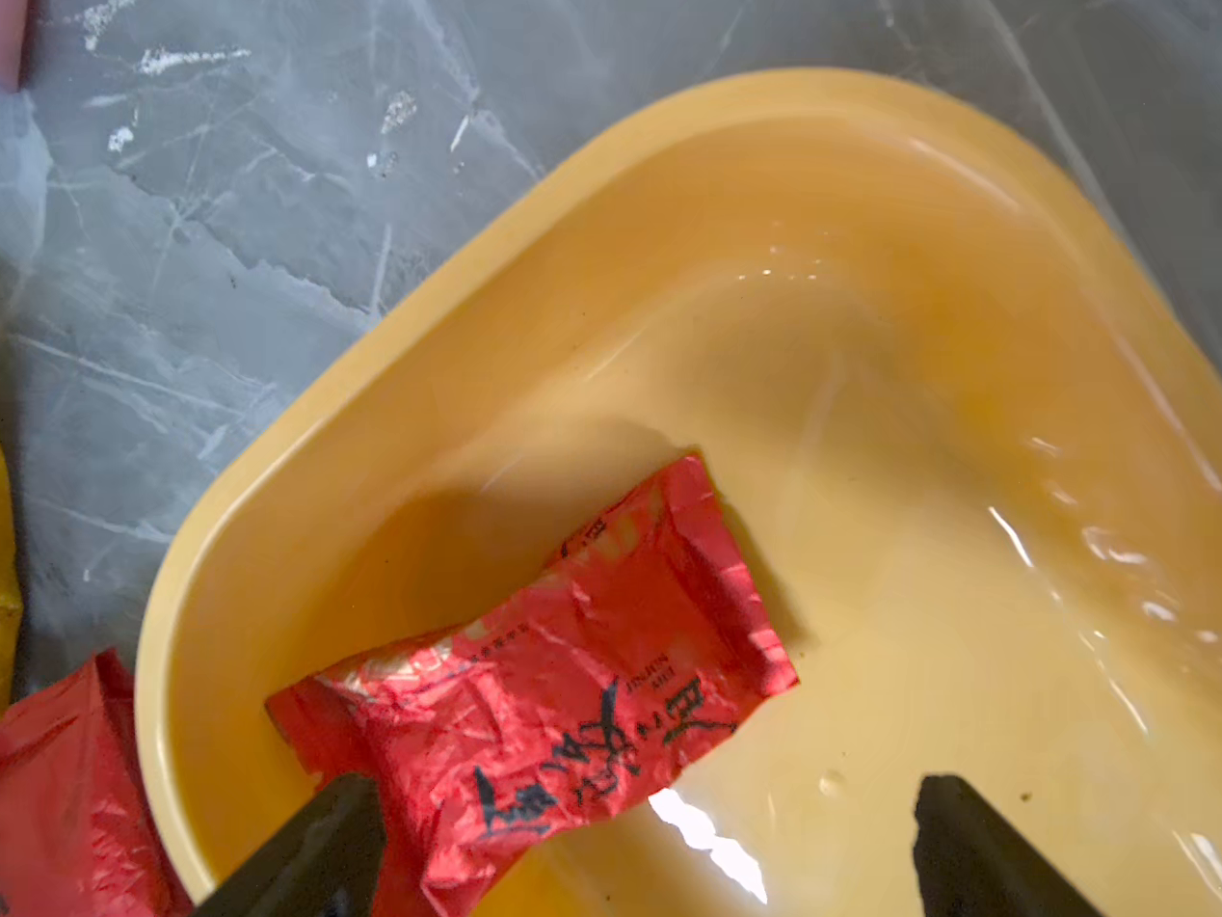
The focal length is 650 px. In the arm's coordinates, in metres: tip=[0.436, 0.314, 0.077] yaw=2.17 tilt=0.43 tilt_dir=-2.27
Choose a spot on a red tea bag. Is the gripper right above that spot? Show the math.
Red tea bag: at (516, 722)
Where the gripper would land: (659, 712)
Gap right in the image ≈ -0.026 m
Gap up in the image ≈ 0.001 m
Image right, in the arm's axes = (cos(yaw), sin(yaw)) = (cos(2.17), sin(2.17)) = (-0.564, 0.826)
Image up, in the arm's axes = (-sin(yaw), cos(yaw)) = (-0.826, -0.564)
Move = gap right · image right + gap up · image up = -0.026 · (-0.564, 0.826) + 0.001 · (-0.826, -0.564) = (0.014, -0.022) m
Target = tip + move = (0.436, 0.314) + (0.014, -0.022) = (0.450, 0.292) m
Length of the move = √(0.014² + (-0.022)²) = 0.026 m
Lined up (within 0.02 m)? 0.026 ≥ 0.02, so no
